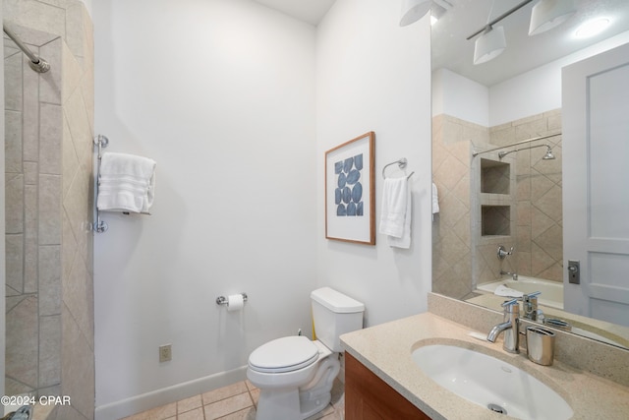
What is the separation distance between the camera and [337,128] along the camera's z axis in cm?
189

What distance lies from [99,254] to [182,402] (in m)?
1.11

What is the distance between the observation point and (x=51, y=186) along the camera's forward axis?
1.09 m

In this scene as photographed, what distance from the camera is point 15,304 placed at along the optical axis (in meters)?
1.03

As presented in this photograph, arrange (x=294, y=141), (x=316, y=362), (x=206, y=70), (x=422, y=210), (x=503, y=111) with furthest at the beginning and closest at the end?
1. (x=294, y=141)
2. (x=206, y=70)
3. (x=316, y=362)
4. (x=422, y=210)
5. (x=503, y=111)

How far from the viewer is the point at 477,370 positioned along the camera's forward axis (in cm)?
89

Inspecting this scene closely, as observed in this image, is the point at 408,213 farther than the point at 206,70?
No

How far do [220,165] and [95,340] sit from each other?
1.30 meters

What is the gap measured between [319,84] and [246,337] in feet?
7.04

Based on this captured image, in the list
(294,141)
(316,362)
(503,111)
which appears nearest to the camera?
(503,111)

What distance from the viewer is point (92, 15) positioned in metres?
1.46

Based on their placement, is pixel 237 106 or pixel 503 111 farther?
pixel 237 106

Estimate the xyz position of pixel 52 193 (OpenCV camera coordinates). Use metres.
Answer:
(-1.16, -0.07, 1.09)

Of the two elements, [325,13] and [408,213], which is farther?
[325,13]

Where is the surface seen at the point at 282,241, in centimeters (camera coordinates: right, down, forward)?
(-26, 26, 202)

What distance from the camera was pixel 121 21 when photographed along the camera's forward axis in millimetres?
1522

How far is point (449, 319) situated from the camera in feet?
3.66

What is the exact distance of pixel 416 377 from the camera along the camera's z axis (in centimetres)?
73

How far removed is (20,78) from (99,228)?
2.57 feet

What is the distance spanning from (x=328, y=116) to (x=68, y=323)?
199cm

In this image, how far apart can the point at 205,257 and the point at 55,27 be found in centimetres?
145

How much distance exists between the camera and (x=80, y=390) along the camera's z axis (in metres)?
1.25

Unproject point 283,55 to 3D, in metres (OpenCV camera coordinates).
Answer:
(-0.25, -1.27, 2.03)
